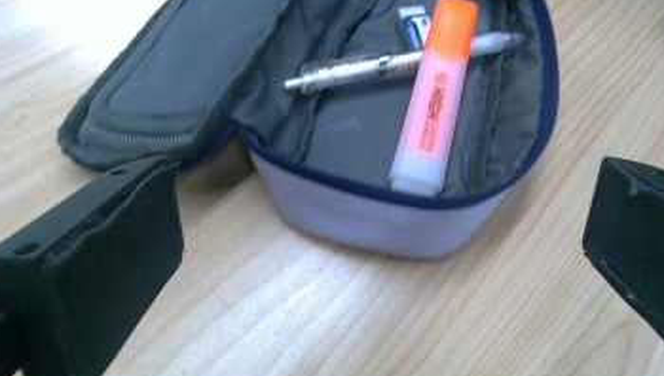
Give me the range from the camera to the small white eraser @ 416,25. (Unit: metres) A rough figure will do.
0.25 metres

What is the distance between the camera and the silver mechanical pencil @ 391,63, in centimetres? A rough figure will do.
23 centimetres

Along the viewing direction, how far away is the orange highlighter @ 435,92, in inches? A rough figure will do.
8 inches

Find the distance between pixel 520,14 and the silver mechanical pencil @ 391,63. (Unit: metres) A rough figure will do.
0.09 metres

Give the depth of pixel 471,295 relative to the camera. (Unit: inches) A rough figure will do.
7 inches

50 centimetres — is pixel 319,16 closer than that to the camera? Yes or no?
yes

